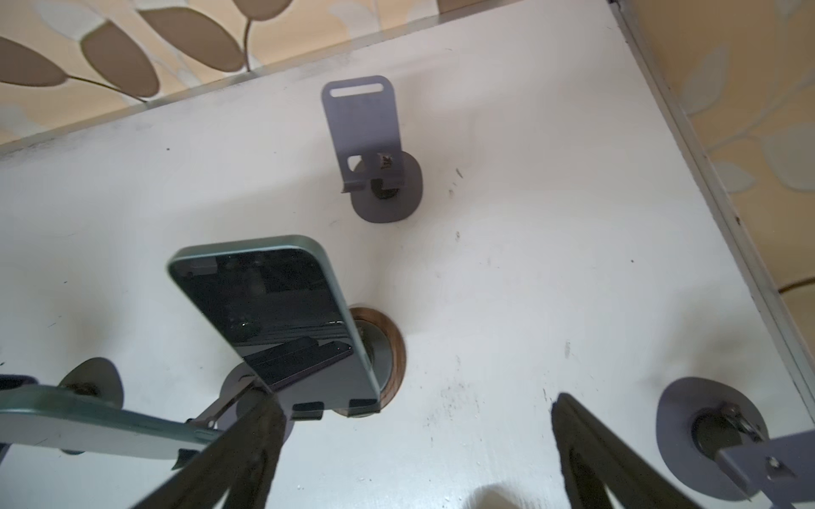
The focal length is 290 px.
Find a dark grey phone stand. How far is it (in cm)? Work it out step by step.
Pixel: (383, 183)
Edge pixels: (337, 157), (400, 143)
Size in the image = √((400 − 337)² + (157 − 143)²) = 65 px
True size ≈ 5.7 cm
Distance from the camera = focal length × true size / size in the image = 290 × 5.7 / 65 = 25.4 cm
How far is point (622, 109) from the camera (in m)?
0.31
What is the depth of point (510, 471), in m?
0.24
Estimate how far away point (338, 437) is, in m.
0.27
